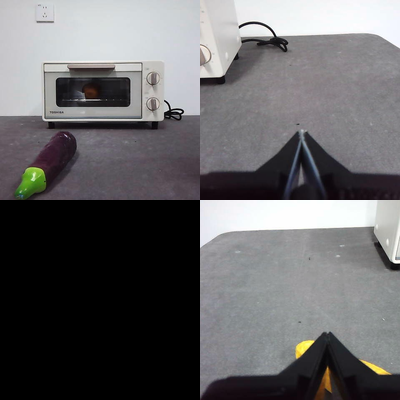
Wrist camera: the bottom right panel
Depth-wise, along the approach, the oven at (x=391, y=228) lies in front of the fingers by 32 cm.
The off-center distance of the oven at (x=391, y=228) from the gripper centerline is 13 cm to the right.
